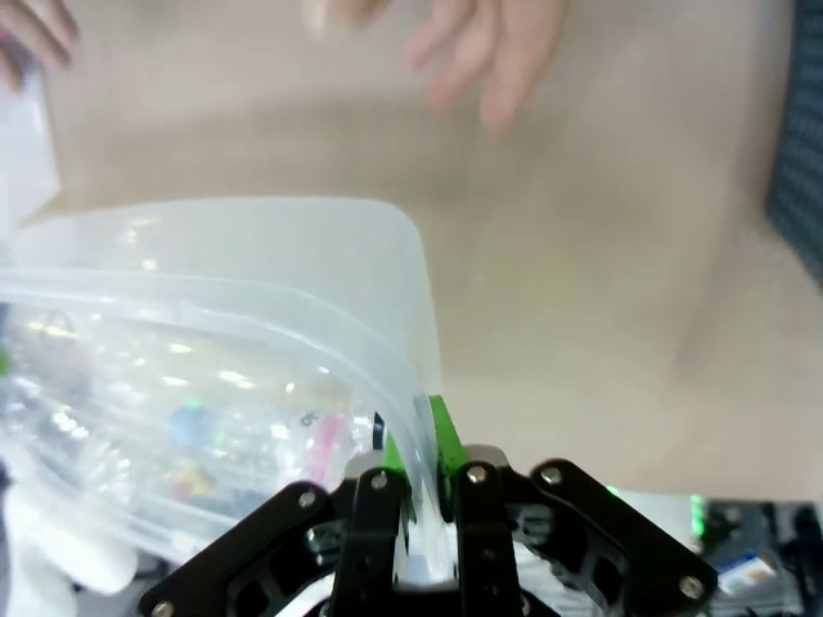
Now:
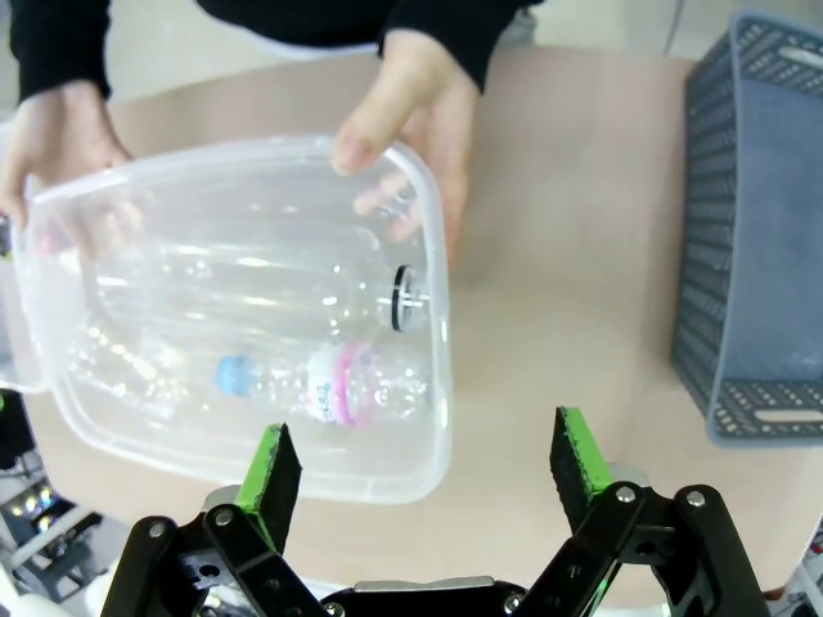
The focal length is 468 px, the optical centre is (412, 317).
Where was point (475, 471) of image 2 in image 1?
[517, 318]
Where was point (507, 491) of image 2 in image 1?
[554, 346]
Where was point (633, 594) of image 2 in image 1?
[676, 481]
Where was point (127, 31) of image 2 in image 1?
out of view
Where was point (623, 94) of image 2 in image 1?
out of view
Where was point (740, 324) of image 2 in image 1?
out of view
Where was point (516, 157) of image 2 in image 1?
out of view
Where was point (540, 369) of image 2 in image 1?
[613, 195]
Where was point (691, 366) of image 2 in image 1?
[803, 222]
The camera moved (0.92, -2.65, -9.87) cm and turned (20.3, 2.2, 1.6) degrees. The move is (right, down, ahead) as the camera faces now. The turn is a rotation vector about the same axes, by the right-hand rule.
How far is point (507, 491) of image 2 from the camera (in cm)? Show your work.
Same point in image 1: (554, 346)
Lens distortion: too large to triangulate
Depth by eye ≈ 44.3 cm
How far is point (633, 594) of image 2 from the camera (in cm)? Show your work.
Same point in image 1: (676, 481)
Lens distortion: too large to triangulate
Depth by eye ≈ 44.3 cm
